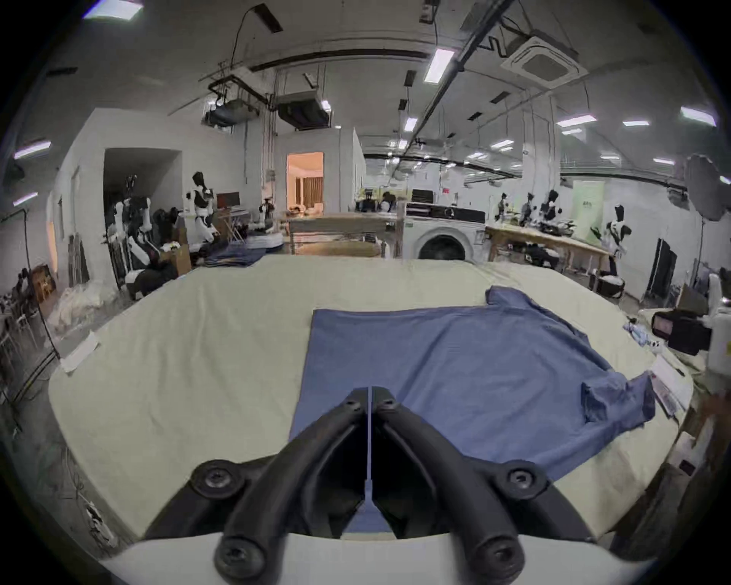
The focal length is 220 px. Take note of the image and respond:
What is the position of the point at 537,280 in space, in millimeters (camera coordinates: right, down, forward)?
(776, -56, 781)

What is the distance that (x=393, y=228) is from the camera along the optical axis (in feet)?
5.061

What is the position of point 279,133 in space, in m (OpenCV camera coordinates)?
(-2.565, -4.739, 4.969)

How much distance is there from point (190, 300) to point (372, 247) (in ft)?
5.085

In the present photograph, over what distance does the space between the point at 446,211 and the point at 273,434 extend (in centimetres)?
145.3

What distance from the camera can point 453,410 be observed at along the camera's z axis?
261mm

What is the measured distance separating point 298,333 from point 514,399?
41.4 cm

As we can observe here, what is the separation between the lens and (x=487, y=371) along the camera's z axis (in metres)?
0.327

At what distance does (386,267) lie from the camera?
88.6 centimetres

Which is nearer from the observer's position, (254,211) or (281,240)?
(281,240)

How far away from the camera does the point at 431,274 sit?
814 mm

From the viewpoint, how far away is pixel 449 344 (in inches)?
15.77

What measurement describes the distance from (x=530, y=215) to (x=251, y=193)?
286.83 inches

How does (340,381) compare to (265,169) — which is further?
(265,169)

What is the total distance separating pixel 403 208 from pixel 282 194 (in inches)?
224.23

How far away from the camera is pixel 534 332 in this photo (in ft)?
1.395

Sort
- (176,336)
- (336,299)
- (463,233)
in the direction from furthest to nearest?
(463,233) > (336,299) > (176,336)

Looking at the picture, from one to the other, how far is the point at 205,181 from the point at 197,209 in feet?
6.260

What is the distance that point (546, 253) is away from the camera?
318.5cm

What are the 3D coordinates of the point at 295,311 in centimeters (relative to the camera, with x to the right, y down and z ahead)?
(-17.2, 4.4, 50.9)

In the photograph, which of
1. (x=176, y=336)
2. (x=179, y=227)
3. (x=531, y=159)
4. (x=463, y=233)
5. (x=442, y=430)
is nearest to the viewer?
(x=442, y=430)

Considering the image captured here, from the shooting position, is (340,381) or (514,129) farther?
(514,129)

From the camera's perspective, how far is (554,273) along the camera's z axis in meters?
0.941
